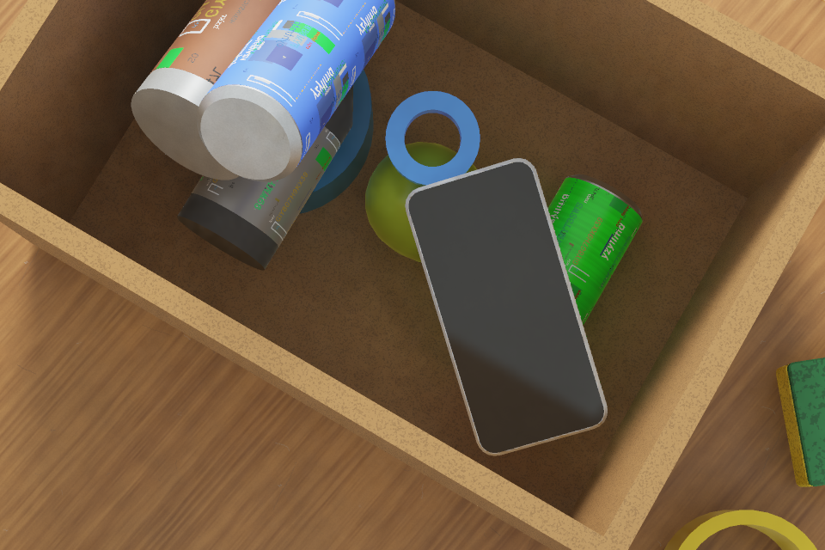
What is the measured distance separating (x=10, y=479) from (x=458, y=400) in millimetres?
275

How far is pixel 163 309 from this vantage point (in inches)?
28.80

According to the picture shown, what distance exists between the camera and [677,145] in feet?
3.079

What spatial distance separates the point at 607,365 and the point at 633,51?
0.210 metres

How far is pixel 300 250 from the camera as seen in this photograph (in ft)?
3.135

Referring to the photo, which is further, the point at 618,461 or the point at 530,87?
the point at 530,87

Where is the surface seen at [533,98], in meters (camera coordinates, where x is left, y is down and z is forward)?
(-0.075, -0.110, 0.969)

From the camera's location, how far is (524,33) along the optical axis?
90.1cm

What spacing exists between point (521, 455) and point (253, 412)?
164 mm

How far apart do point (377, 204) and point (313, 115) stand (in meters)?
0.188

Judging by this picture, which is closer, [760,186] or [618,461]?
[618,461]

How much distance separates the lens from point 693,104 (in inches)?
33.64

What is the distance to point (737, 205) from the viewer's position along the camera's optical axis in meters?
0.959

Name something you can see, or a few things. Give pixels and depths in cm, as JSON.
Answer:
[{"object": "phone", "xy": [506, 307], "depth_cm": 86.1}]

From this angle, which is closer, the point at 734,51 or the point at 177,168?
the point at 734,51

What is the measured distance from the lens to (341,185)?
0.942 metres

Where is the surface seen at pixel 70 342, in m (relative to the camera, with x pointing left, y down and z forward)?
(0.209, 0.041, 0.951)

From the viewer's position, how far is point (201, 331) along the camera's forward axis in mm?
730
